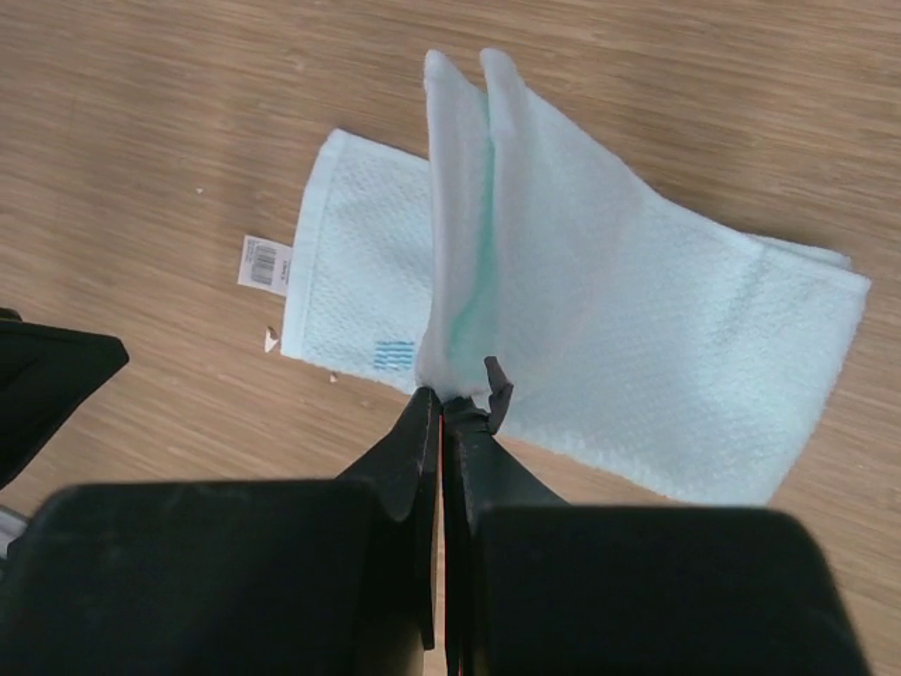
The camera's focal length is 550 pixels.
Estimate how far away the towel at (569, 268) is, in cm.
26.4
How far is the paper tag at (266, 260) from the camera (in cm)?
32.6
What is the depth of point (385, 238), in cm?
29.6
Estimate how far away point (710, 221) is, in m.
0.240
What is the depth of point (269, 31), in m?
0.295
